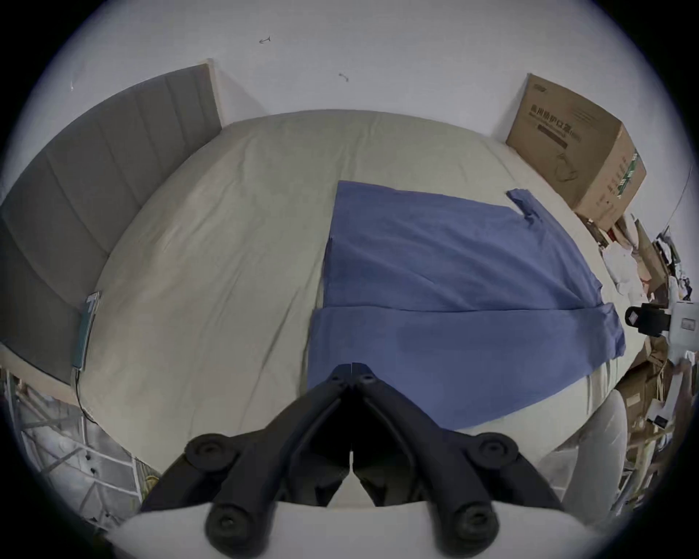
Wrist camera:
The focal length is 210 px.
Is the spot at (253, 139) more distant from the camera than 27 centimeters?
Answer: Yes
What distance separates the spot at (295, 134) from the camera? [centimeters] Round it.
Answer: 51 centimeters
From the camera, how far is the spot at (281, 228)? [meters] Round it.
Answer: 0.28 meters
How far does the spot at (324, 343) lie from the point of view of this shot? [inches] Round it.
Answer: 8 inches
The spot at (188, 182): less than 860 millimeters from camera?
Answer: Yes
